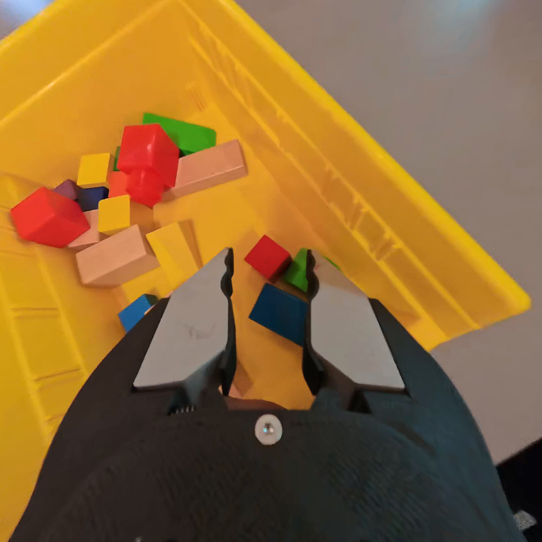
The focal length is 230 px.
**How far is the small red cube seen at (267,256) from the yellow box seen at (366,181)?
1. 8 cm 2. 18 cm 3. 79 cm 4. 37 cm**
1.

**Let me know the depth of the small red cube seen at (267,256).
1. 17 cm 2. 29 cm**
1.

**How far is the yellow box seen at (366,181) from me, looking through this camera?
1. 10 cm 2. 16 cm**
1.

**What is the distance between the camera and the spot at pixel (454,176)?
1. 2 cm 2. 9 cm 3. 18 cm 4. 5 cm**
3.

